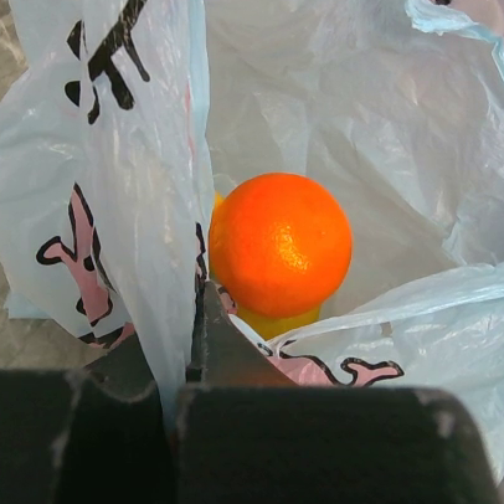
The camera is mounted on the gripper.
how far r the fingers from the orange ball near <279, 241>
~9.3 cm
